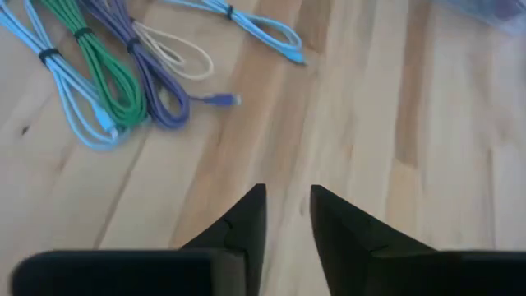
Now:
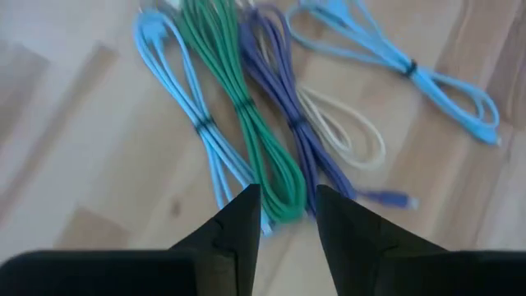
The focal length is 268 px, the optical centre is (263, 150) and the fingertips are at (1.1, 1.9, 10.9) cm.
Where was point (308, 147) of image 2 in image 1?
[145, 64]
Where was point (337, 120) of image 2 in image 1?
[172, 49]
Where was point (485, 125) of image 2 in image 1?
[291, 47]
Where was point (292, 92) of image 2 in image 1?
[126, 24]
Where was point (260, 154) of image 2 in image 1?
[102, 71]
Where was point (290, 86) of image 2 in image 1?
[124, 19]
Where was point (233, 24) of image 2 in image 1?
out of view
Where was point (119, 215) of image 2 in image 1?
out of view
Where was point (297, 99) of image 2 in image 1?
[134, 31]
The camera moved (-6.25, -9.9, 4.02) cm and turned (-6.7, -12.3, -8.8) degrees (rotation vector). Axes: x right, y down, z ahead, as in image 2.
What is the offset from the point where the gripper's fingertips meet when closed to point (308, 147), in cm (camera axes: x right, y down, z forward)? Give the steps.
Match in image 1: (145, 64)
Lens distortion: small
Without the rotation = (145, 64) rotated by (6.7, 12.3, 8.8) degrees = (221, 22)
Parallax in y = 22 − 147 = -125 px
Pixels from centre = 22 − 150 = -128 px
Depth = (focal length × move down − pixels from centre × move ahead) / parallax = (268 × (-9.9) − (-128) × 4.02) / (-125) = (-2653.2 − (-514.56)) / (-125) = -2138.64 / (-125) = 17.1 cm
Right of the camera = (x − centre x) × depth / focal length = (308 − 263) × 17.1 / 268 = 2.9 cm
Down from the camera = (y − centre y) × depth / focal length = (147 − 150) × 17.1 / 268 = -0.2 cm
Offset = (right, down, depth) − fingertips = (2.9, -0.2, 17.1) − (1.1, 1.9, 10.9) = (1.8, -2.1, 6.2) cm
Would the fingertips close on that exact spot? no
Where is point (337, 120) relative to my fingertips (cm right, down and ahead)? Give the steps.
Match in image 1: (172, 49)
Lens distortion: small
Without the rotation = (172, 49) rotated by (6.7, 12.3, 8.8) degrees = (248, 8)
Parallax in y = 8 − 120 = -112 px
Pixels from centre = 8 − 150 = -142 px
Depth = (focal length × move down − pixels from centre × move ahead) / parallax = (268 × (-9.9) − (-142) × 4.02) / (-112) = (-2653.2 − (-570.84)) / (-112) = -2082.36 / (-112) = 18.6 cm
Right of the camera = (x − centre x) × depth / focal length = (337 − 263) × 18.6 / 268 = 5.1 cm
Down from the camera = (y − centre y) × depth / focal length = (120 − 150) × 18.6 / 268 = -2.1 cm
Offset = (right, down, depth) − fingertips = (5.1, -2.1, 18.6) − (1.1, 1.9, 10.9) = (4.0, -4.0, 7.7) cm
Would the fingertips close on that exact spot? no
